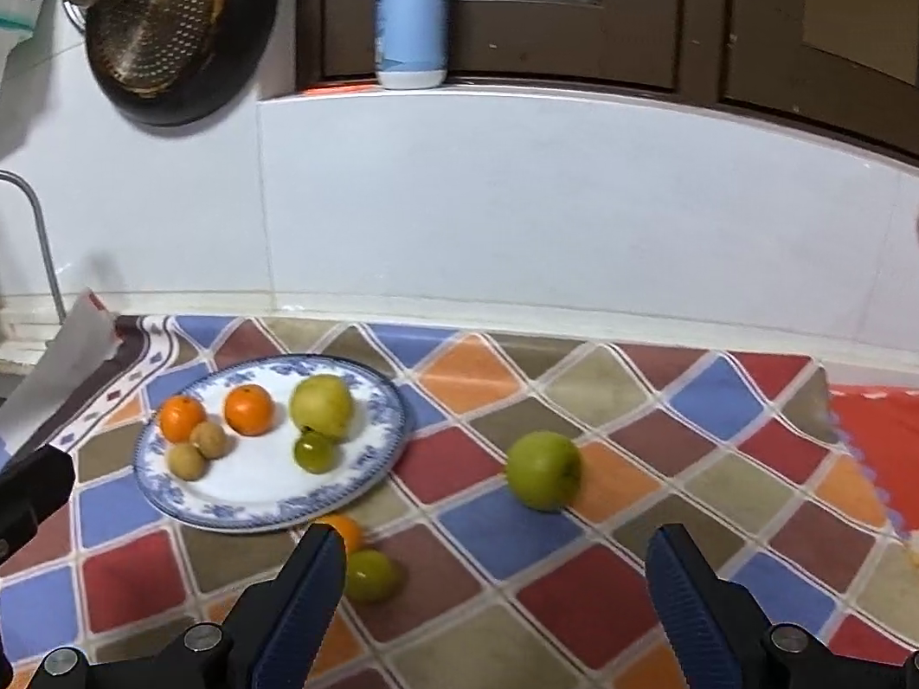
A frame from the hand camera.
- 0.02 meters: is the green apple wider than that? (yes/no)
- Yes
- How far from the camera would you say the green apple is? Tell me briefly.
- 0.317 meters.
